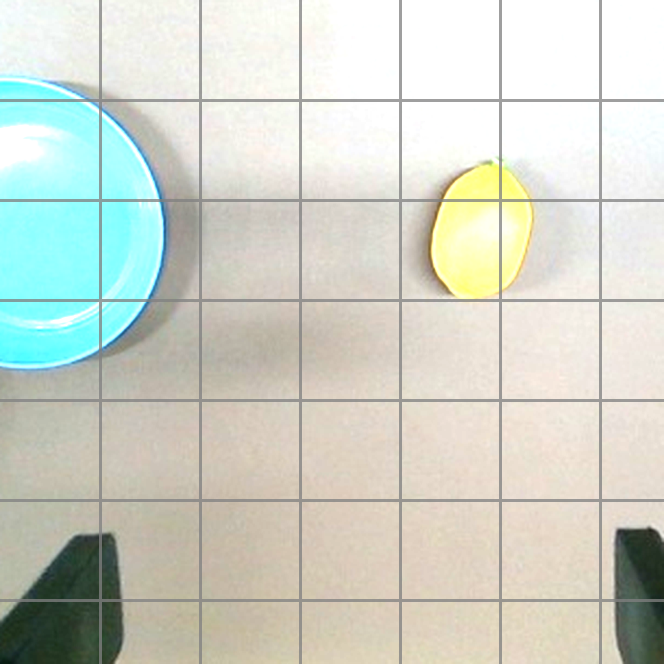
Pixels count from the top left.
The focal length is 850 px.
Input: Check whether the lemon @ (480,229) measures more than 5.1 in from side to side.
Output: No.
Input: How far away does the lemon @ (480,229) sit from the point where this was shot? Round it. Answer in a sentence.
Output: The z-distance from the camera to the lemon @ (480,229) is 20 in.
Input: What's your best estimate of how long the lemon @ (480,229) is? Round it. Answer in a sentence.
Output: The overall length of the lemon @ (480,229) works out to 4 in.
